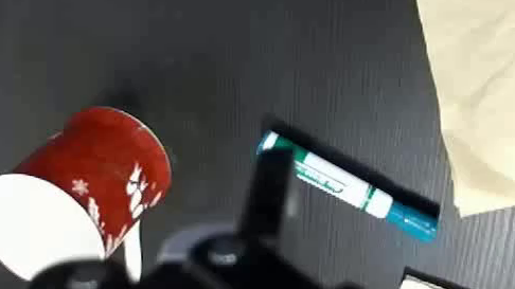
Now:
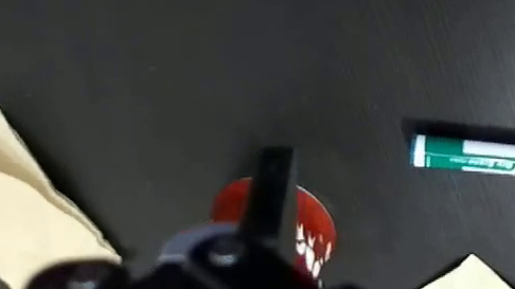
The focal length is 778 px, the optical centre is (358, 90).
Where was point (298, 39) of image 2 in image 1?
[201, 9]
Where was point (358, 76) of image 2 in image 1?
[241, 62]
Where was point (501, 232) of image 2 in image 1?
[312, 241]
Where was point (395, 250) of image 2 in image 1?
[216, 221]
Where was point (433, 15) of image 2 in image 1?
[324, 38]
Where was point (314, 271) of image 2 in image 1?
[134, 213]
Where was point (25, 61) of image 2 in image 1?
out of view
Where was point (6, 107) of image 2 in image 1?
out of view
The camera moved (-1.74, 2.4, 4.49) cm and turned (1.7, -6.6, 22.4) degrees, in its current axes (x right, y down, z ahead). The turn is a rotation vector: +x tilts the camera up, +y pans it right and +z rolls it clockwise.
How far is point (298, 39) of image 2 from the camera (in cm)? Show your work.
In image 1: (201, 9)
Lens distortion: small
Corrected for the turn = (201, 9) rotated by (-1.7, 6.6, -22.4) degrees = (276, 80)
Shift in y = 80 − 39 = 41 px
Pixels from centre = 80 − 90 = -10 px
Depth = (focal length × move down − pixels from centre × move ahead) ÷ shift = (778 × 2.4 − (-10) × 4.49) ÷ 41 = (1867.2 − (-44.9)) ÷ 41 = 1912.1 ÷ 41 = 46.6 cm
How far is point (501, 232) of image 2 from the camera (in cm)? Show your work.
In image 1: (312, 241)
Lens distortion: small
Corrected for the turn = (312, 241) rotated by (-1.7, 6.6, -22.4) degrees = (466, 254)
Shift in x = 466 − 501 = -35 px
Pixels from centre = 466 − 358 = 108 px
Depth = (focal length × move right − pixels from centre × move ahead) ÷ shift = (778 × (-1.74) − 108 × 4.49) ÷ (-35) = (-1353.72 − 484.92) ÷ (-35) = -1838.64 ÷ (-35) = 52.5 cm
